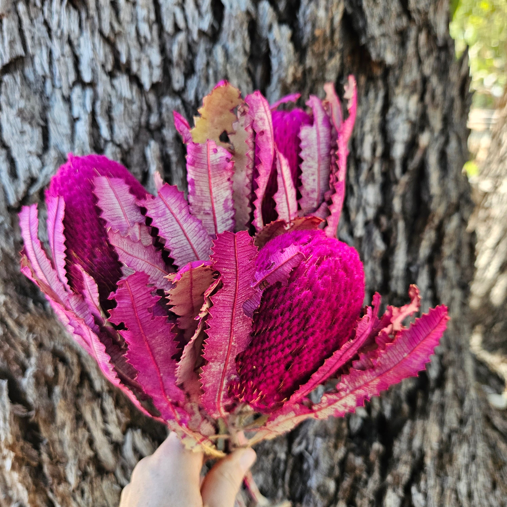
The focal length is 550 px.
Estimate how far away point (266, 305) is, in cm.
27.2
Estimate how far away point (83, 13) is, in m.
0.399
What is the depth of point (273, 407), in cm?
29.5
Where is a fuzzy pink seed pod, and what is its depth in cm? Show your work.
Position in the image: (300, 318)
Opposite edges: (255, 406), (339, 240)
Span in the image = √((339 − 255)² + (406 − 240)²) = 186 px
Actual span ≈ 9.1 cm
Depth = focal length × actual span / span in the image = 550 × 9.1 / 186 = 26.9 cm
